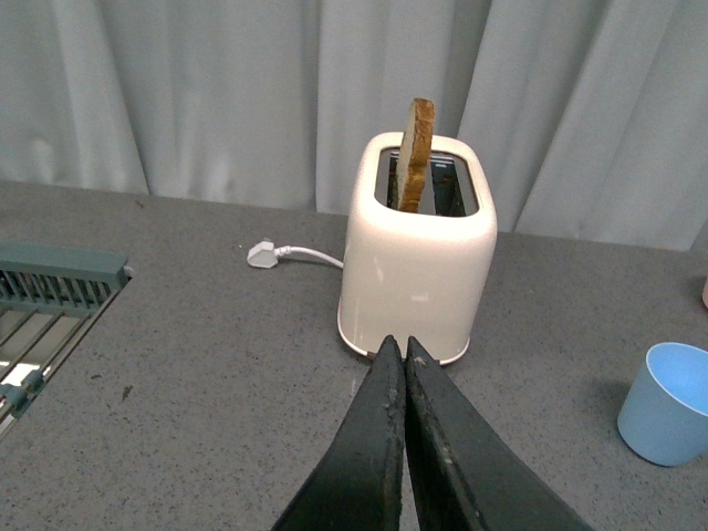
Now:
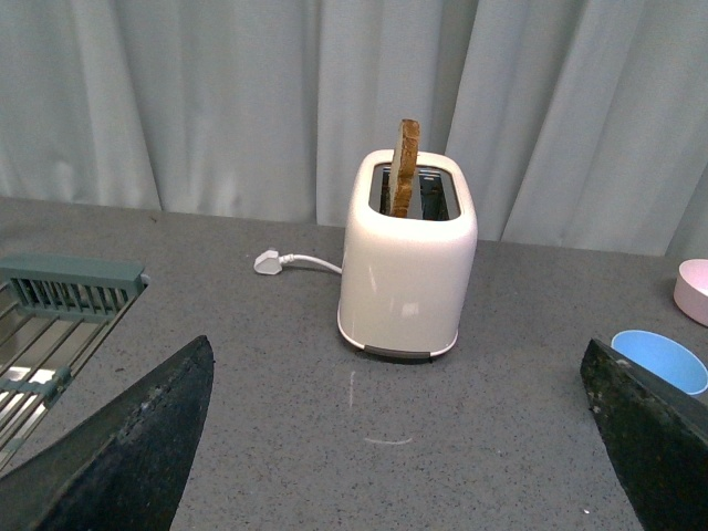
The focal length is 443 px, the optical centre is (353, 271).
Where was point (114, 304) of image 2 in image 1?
[96, 297]
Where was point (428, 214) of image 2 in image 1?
[439, 204]
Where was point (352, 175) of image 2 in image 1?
[355, 160]
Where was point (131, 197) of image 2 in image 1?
[116, 179]
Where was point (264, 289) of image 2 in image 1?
[258, 284]
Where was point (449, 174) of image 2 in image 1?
[464, 161]
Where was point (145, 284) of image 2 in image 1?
[129, 277]
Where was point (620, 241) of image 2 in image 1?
[642, 235]
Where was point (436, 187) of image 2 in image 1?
[449, 175]
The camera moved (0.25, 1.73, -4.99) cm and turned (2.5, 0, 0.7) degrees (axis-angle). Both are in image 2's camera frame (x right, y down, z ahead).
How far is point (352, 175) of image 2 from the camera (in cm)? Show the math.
Same point in image 1: (355, 160)
Lens distortion: small
Without the rotation = (355, 160) rotated by (-2.5, 0, -0.7) degrees = (354, 180)
Disparity in y = 180 - 175 = 5 px, too small to triangulate
Depth by eye ~ 69.5 cm
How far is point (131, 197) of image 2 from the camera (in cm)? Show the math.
Same point in image 1: (116, 179)
Lens distortion: small
Without the rotation = (116, 179) rotated by (-2.5, 0, -0.7) degrees = (117, 202)
Disparity in x = 117 - 131 = -14 px
Pixels from centre = 117 - 353 = -236 px
Depth = (focal length * move right - pixels from centre * move ahead) / disparity = (443 * 0.25 - (-236) * (-4.99)) / (-14) = (110.75 - 1177.64) / (-14) = -1066.89 / (-14) = 76.2 cm
